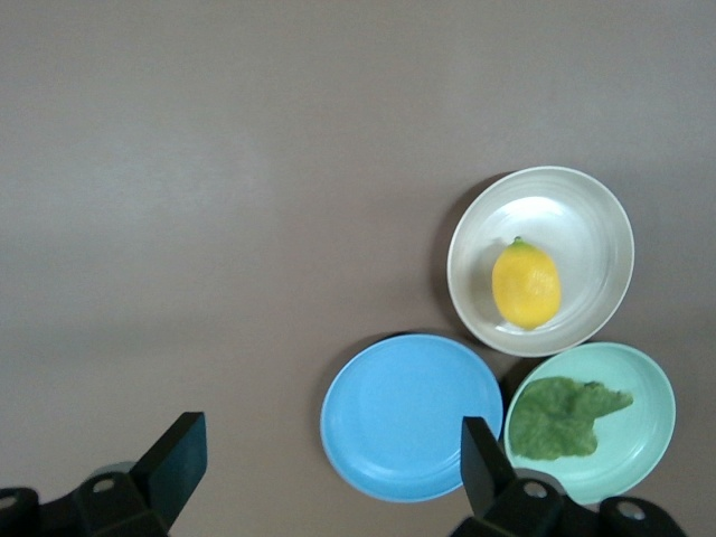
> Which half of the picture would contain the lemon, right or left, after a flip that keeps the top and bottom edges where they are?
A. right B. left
B.
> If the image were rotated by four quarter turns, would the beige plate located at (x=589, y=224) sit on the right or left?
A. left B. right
B.
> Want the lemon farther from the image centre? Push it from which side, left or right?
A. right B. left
B.
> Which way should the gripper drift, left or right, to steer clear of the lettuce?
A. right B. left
B.
